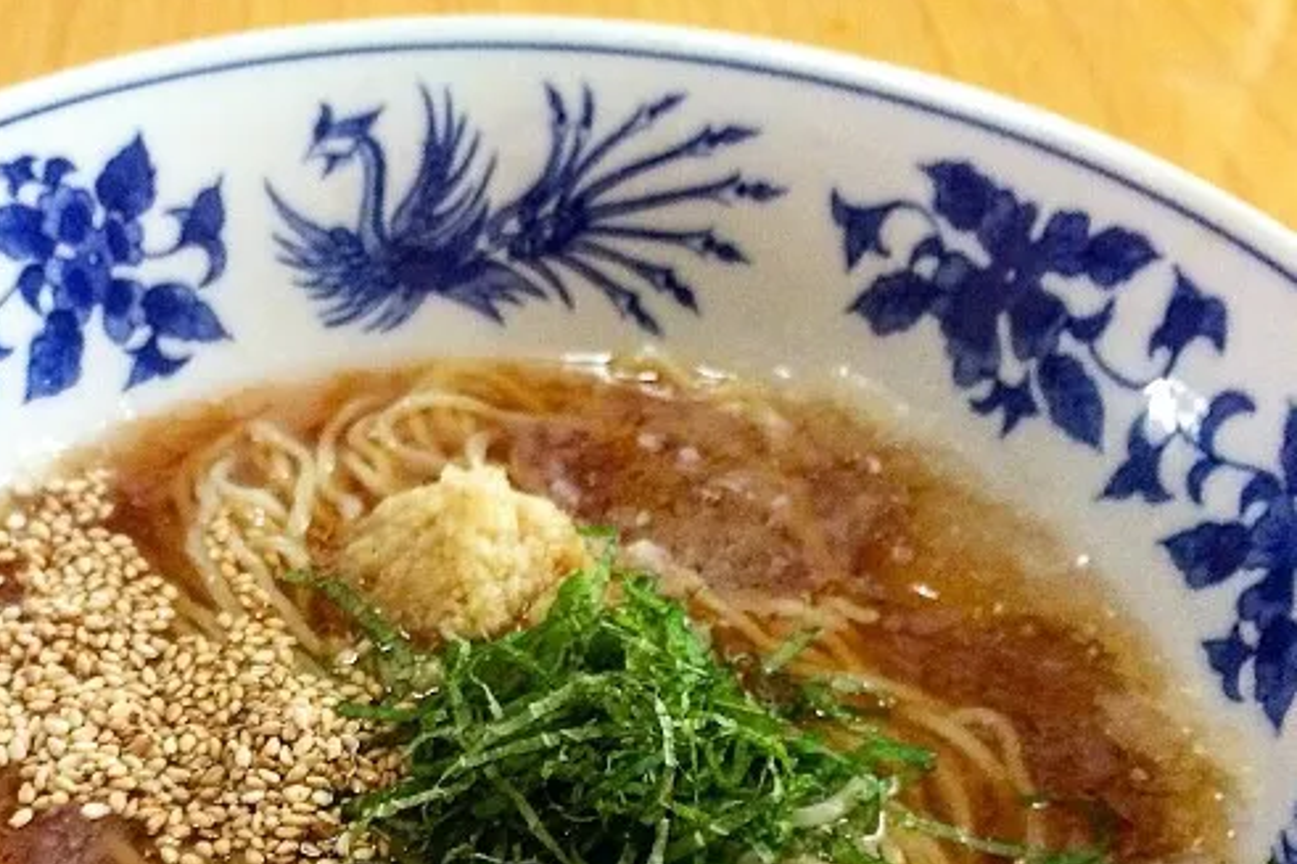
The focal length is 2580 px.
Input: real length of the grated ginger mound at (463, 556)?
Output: 2.9 cm.
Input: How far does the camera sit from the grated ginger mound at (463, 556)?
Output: 29.8 cm.
